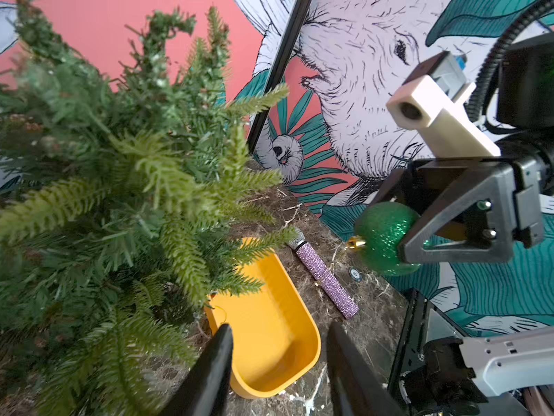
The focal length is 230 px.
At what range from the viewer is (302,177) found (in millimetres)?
847

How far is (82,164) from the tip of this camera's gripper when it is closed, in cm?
11.1

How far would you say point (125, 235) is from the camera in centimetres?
13.3

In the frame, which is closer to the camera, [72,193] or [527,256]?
[72,193]

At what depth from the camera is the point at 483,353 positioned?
0.351m

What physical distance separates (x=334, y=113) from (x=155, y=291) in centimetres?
67.6

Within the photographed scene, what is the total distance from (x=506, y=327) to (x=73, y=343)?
875mm

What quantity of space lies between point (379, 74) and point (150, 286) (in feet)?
2.242

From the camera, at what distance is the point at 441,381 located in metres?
0.374

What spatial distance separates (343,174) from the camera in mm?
751

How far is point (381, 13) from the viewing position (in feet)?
1.862

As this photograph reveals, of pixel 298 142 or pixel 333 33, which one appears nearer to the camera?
pixel 333 33

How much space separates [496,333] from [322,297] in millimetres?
489

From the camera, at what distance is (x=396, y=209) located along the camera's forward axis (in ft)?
0.575

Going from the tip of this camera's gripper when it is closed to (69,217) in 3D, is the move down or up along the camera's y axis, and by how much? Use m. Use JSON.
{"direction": "up", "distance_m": 0.044}

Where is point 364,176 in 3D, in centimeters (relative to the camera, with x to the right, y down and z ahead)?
(26.8, -9.2, 71.0)

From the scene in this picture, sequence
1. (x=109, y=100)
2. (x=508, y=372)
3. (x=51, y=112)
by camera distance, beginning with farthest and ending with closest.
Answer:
(x=508, y=372), (x=109, y=100), (x=51, y=112)

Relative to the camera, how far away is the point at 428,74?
0.164 meters

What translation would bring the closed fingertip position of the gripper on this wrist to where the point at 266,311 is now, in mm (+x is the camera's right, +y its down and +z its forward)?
(-22, 144, 371)

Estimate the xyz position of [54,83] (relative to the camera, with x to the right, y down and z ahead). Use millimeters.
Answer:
(-77, -40, 80)

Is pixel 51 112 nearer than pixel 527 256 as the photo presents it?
Yes

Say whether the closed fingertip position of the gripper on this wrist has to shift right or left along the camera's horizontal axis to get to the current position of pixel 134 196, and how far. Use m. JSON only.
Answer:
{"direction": "left", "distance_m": 0.077}

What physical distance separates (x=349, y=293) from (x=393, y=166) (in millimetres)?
349

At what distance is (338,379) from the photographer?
0.078m

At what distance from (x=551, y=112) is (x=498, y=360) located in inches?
13.26

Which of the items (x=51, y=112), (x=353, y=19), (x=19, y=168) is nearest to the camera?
(x=51, y=112)

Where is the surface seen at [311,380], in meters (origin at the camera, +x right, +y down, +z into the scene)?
(0.062, 0.284, 0.417)
